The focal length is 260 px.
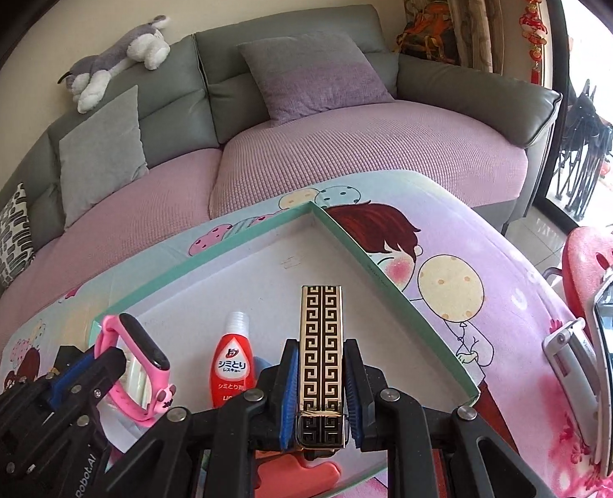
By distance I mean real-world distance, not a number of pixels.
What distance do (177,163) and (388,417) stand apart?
32.56 inches

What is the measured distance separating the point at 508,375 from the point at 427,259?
12.3 centimetres

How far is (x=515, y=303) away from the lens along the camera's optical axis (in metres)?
0.158

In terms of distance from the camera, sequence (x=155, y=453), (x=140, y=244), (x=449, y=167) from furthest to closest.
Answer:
(x=449, y=167)
(x=140, y=244)
(x=155, y=453)

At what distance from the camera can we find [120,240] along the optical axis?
414 mm

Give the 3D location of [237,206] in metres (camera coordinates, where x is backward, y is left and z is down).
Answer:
(-0.422, 0.118, -0.073)

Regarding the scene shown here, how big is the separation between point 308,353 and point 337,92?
0.778 metres

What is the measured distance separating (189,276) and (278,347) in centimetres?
12.9

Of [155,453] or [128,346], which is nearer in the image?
[155,453]

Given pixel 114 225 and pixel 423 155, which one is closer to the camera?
pixel 423 155

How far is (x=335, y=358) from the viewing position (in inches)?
3.93

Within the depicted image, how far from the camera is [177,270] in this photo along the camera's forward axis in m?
0.239

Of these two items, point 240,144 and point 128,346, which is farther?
point 240,144

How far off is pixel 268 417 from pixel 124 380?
0.143 metres

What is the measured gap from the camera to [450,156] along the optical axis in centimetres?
43.6

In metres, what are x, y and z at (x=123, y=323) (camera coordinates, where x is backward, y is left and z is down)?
(-0.111, 0.103, 0.038)

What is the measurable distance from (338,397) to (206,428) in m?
0.053

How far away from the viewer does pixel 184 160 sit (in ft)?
2.310

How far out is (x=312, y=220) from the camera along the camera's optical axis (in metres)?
0.269

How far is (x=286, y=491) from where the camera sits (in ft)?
0.302

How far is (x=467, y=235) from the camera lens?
0.224m

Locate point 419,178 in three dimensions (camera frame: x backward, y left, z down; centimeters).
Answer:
(-33.6, -16.2, -10.7)

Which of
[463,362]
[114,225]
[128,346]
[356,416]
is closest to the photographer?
[356,416]
